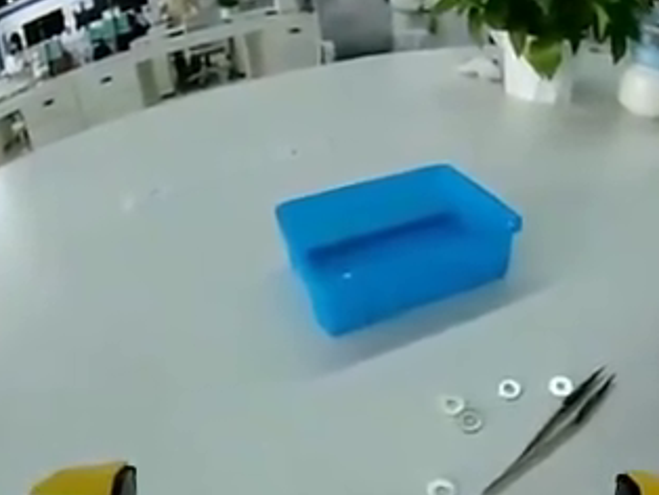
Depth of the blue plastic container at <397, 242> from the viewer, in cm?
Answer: It's 39.2 cm away.
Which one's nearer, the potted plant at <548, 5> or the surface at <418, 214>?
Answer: The surface at <418, 214>, I think.
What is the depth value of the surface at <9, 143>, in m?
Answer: I'd say 2.363 m.
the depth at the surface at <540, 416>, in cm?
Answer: 23.2 cm.
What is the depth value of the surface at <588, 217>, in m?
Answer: About 0.395 m from the camera.
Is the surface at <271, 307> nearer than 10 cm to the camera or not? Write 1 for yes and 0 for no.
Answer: 0
